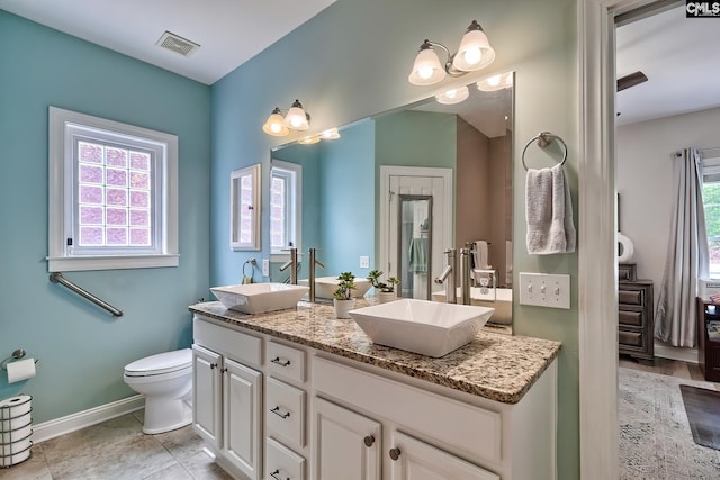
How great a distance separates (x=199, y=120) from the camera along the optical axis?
2.95m

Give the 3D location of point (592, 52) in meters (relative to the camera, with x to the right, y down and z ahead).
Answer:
(0.80, -0.64, 1.16)

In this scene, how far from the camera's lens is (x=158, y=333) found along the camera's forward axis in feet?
8.87

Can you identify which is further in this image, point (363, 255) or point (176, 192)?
point (176, 192)

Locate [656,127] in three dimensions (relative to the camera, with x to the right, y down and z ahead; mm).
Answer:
(3218, -1221, 3668)

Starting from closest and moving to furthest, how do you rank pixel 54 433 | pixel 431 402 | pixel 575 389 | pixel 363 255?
pixel 431 402, pixel 575 389, pixel 363 255, pixel 54 433

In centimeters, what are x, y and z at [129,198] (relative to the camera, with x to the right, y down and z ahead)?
(-179, -32, 263)

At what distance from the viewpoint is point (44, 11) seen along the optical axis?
205cm

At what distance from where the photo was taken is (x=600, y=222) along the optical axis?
1.15 meters

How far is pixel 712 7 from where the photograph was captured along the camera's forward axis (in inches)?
45.9

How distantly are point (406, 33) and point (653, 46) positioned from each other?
1.86m

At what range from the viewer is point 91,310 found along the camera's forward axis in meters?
2.39

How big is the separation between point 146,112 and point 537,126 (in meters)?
2.76

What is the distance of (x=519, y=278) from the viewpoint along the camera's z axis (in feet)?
4.35

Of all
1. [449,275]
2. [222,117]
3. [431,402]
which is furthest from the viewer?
[222,117]

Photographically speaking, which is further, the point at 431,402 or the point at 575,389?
the point at 575,389

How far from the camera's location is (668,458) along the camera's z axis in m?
1.98

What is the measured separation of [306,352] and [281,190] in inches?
53.0

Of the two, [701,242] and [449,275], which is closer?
[449,275]

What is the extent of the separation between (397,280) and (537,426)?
0.85 meters

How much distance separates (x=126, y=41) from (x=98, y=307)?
74.2 inches

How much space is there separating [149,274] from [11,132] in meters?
1.20

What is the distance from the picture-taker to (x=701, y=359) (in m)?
3.32
